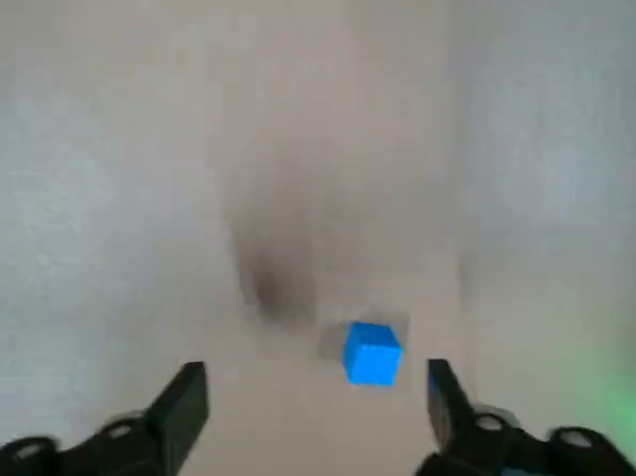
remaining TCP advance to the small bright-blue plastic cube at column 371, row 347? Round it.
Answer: Around 3 cm forward.
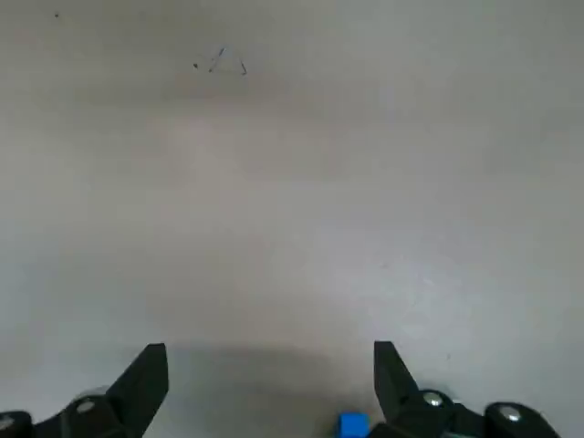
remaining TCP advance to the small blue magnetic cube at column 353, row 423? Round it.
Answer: Around 10 cm forward.
